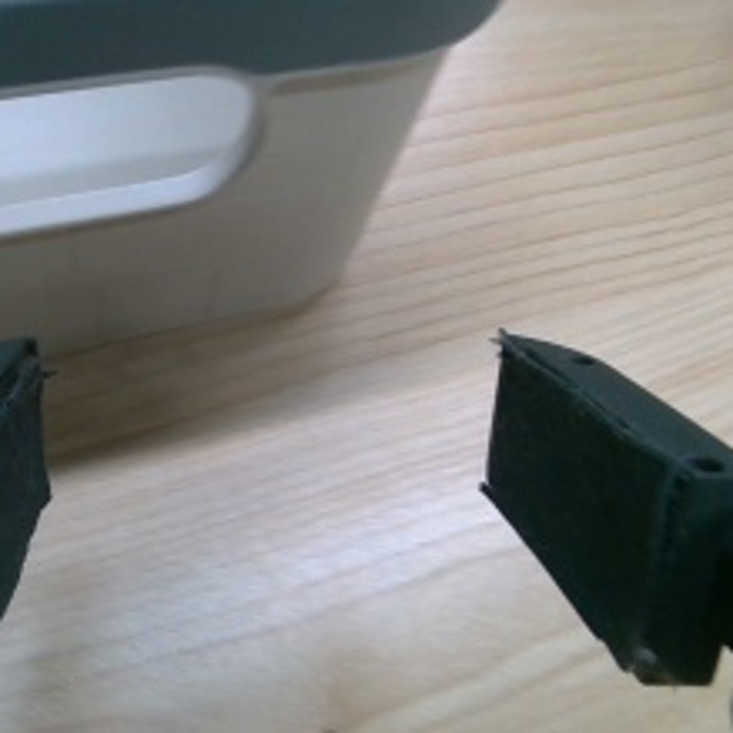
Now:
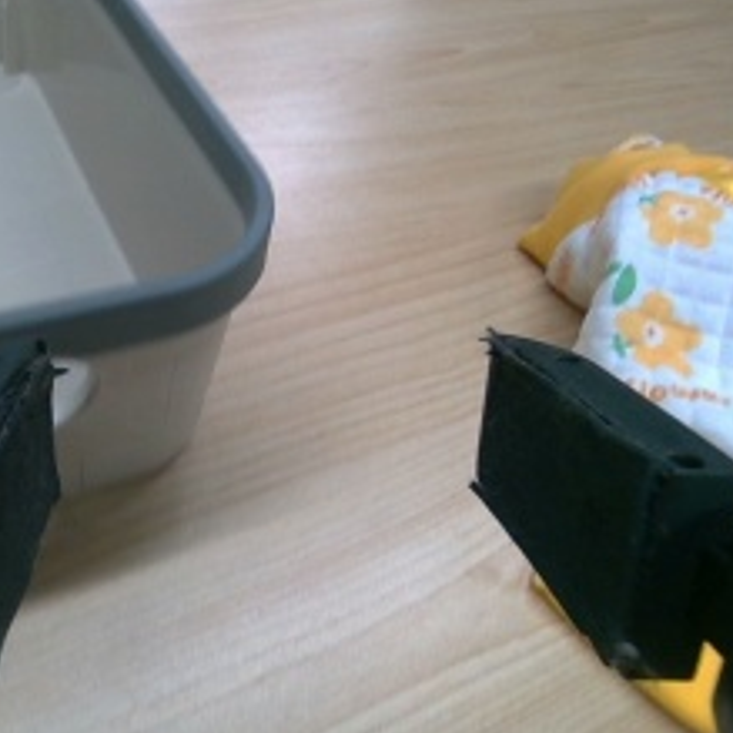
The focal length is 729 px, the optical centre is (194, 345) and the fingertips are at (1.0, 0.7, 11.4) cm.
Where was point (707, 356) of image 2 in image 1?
out of view
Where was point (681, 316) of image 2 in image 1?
out of view
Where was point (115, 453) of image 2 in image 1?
[255, 271]
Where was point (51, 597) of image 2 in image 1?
[168, 449]
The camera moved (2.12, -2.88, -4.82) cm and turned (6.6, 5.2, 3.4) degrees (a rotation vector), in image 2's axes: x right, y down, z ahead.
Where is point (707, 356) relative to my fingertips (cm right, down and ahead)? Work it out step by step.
Same point in image 1: out of view, so can't triangulate
Depth ≈ 23.6 cm
Right of the camera ≈ 16.8 cm
Down from the camera ≈ 0.4 cm
Offset = (right, down, depth) - fingertips = (16.8, 0.4, 23.6) - (1.0, 0.7, 11.4) = (15.8, -0.3, 12.2) cm
Between the fingers? no
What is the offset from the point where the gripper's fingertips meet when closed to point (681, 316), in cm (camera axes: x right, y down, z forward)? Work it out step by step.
Same point in image 1: out of view, so can't triangulate
Depth ≈ 24.3 cm
Right of the camera ≈ 16.4 cm
Down from the camera ≈ -1.0 cm
Offset = (right, down, depth) - fingertips = (16.4, -1.0, 24.3) - (1.0, 0.7, 11.4) = (15.4, -1.7, 12.9) cm
Between the fingers? no
